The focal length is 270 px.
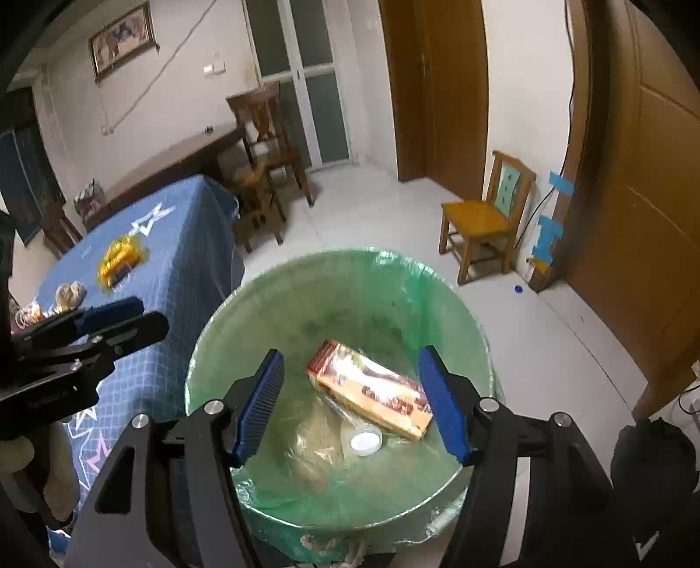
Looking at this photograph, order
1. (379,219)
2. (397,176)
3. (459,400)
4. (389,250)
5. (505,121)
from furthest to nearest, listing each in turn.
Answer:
(397,176), (379,219), (389,250), (505,121), (459,400)

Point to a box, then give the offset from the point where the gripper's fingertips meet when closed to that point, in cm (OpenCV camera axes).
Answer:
(372, 389), offset (1.8, 6.5, 12.9)

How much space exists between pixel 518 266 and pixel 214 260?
3.951 feet

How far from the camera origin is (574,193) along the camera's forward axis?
0.664 metres

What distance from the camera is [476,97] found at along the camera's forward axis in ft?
3.384

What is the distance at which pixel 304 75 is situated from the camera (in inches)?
64.72

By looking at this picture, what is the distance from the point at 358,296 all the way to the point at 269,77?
2.206 m

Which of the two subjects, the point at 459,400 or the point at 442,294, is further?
the point at 442,294

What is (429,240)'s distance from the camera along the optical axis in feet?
4.503

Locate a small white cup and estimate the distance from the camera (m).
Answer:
(365, 440), 0.235 m

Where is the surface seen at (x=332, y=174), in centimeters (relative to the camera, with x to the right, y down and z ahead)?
(-18.4, -99.7, 219.8)

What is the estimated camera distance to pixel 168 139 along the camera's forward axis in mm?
1496

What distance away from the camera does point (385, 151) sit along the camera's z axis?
1957 millimetres

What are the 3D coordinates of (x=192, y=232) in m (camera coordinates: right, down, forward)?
(-0.261, -0.091, 0.373)

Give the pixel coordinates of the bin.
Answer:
(438, 302)

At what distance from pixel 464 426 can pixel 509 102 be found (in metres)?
1.176

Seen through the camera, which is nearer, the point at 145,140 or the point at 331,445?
the point at 331,445

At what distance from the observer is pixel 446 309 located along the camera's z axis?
208 millimetres

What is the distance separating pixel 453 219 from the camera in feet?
3.333

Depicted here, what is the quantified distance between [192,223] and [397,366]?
39.2cm
